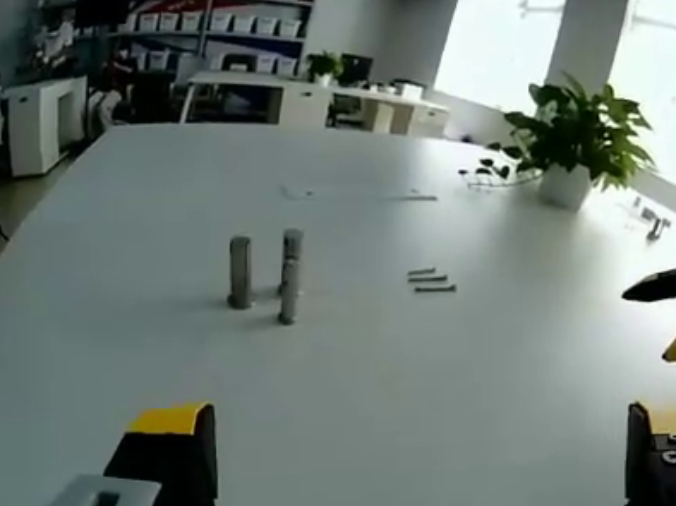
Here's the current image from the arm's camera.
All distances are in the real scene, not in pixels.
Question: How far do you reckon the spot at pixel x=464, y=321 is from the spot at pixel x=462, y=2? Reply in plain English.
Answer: They're about 185.5 in apart.

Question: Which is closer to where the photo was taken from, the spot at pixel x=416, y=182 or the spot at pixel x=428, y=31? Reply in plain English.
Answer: The spot at pixel x=416, y=182 sits closer.

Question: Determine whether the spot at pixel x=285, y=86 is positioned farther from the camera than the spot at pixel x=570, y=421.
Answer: Yes.

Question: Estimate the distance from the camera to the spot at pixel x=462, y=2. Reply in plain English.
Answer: Roughly 139.1 in.

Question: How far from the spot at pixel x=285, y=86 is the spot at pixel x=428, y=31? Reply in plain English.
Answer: Just about 107.6 in.

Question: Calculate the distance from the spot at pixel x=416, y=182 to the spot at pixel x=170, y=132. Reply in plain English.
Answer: Close to 26.6 in.

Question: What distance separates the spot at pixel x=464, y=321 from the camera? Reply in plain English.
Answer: I'd say 13.9 in.

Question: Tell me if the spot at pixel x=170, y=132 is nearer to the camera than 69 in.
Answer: Yes.

